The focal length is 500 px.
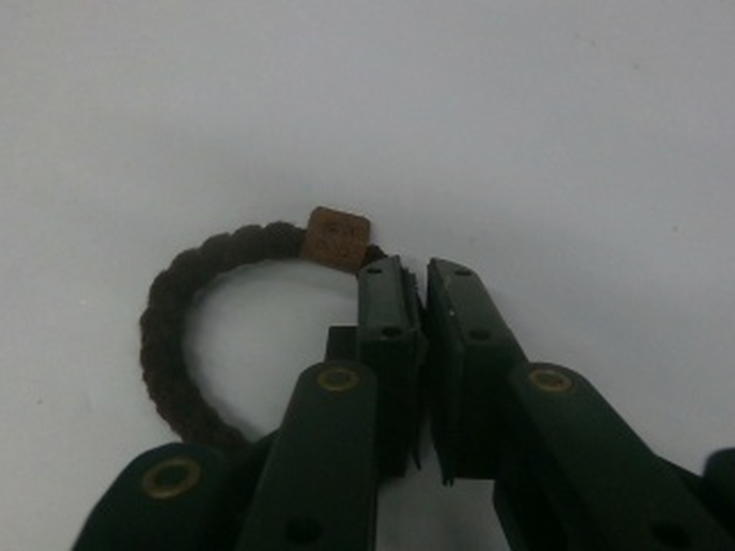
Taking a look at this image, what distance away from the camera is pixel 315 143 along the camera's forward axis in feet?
0.442

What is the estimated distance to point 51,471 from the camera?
10.0 cm

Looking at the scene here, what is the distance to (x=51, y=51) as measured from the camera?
0.460 ft

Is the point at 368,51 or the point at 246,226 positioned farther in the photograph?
the point at 368,51

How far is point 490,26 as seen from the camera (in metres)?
0.156

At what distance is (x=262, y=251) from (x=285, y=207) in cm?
1.5

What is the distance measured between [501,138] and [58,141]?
119mm

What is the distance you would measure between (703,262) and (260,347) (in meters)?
0.114

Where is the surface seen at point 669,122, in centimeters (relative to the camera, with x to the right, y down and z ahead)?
(8.9, -4.5, 14.6)

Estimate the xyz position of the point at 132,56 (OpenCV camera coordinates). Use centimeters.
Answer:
(-6.8, -6.3, 14.2)

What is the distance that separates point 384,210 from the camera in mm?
128

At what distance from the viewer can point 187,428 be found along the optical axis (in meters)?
0.093

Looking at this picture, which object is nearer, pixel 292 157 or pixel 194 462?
pixel 194 462

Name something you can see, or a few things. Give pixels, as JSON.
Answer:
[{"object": "dark braided band", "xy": [180, 329]}]

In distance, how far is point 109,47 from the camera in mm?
142

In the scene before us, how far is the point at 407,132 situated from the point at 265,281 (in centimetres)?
5.8

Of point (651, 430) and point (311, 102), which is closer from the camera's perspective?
point (651, 430)

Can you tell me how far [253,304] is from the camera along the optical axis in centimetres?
11.6
